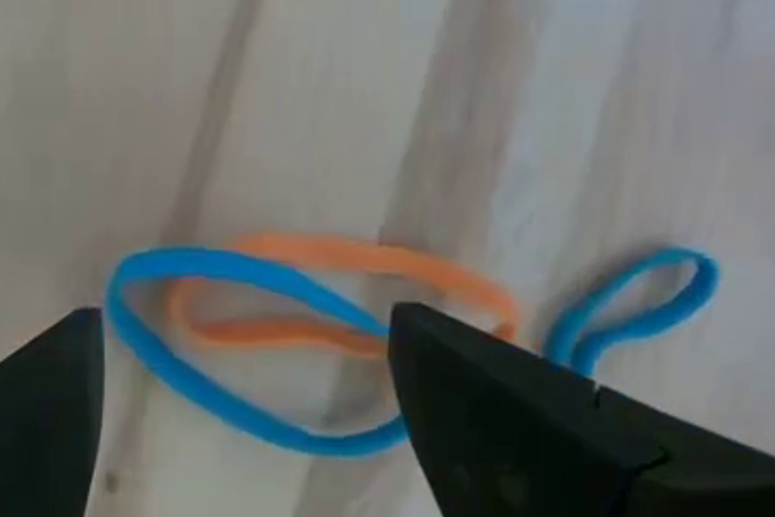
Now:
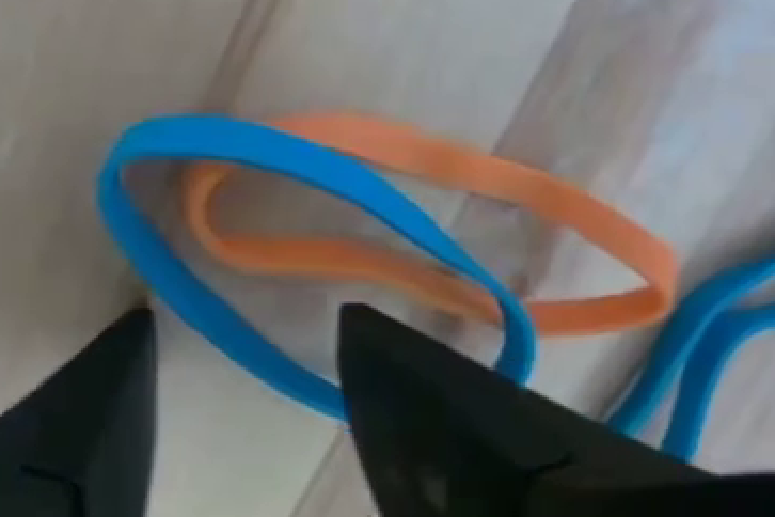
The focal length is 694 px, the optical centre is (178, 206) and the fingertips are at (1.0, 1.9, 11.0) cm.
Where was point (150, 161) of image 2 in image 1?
[139, 283]
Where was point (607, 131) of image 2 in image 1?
[458, 215]
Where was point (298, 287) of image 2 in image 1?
[257, 359]
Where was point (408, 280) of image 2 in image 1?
[334, 341]
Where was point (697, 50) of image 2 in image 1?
[506, 153]
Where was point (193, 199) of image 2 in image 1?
[174, 305]
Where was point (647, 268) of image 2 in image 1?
[500, 302]
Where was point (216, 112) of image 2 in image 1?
[178, 242]
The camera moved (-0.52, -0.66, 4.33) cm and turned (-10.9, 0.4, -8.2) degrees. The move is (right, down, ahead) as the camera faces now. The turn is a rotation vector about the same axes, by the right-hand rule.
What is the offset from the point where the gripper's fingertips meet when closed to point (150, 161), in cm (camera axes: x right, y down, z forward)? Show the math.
Match in image 1: (139, 283)
Lens distortion: small
Corrected for the turn = (139, 283) rotated by (10.9, -0.4, 8.2) degrees = (133, 144)
Disparity in x = 133 - 150 = -17 px
Pixels from centre = 133 - 178 = -45 px
Depth = (focal length * move right - pixels from centre * move ahead) / disparity = (694 * (-0.52) - (-45) * 4.33) / (-17) = (-360.88 - (-194.85)) / (-17) = -166.03 / (-17) = 9.8 cm
Right of the camera = (x - centre x) * depth / focal length = (150 - 178) * 9.8 / 694 = -0.4 cm
Down from the camera = (y - centre y) * depth / focal length = (161 - 206) * 9.8 / 694 = -0.6 cm
Offset = (right, down, depth) - fingertips = (-0.4, -0.6, 9.8) - (1.0, 1.9, 11.0) = (-1.4, -2.5, -1.2) cm
Would the fingertips close on that exact spot? no
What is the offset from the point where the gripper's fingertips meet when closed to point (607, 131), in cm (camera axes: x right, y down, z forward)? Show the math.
Match in image 1: (458, 215)
Lens distortion: small
Corrected for the turn = (458, 215) rotated by (10.9, -0.4, 8.2) degrees = (461, 123)
Disparity in x = 461 - 607 = -146 px
Pixels from centre = 461 - 178 = 283 px
Depth = (focal length * move right - pixels from centre * move ahead) / disparity = (694 * (-0.52) - 283 * 4.33) / (-146) = (-360.88 - 1225.39) / (-146) = -1586.27 / (-146) = 10.9 cm
Right of the camera = (x - centre x) * depth / focal length = (607 - 178) * 10.9 / 694 = 6.7 cm
Down from the camera = (y - centre y) * depth / focal length = (131 - 206) * 10.9 / 694 = -1.2 cm
Offset = (right, down, depth) - fingertips = (6.7, -1.2, 10.9) - (1.0, 1.9, 11.0) = (5.7, -3.1, -0.1) cm
Would the fingertips close on that exact spot? no
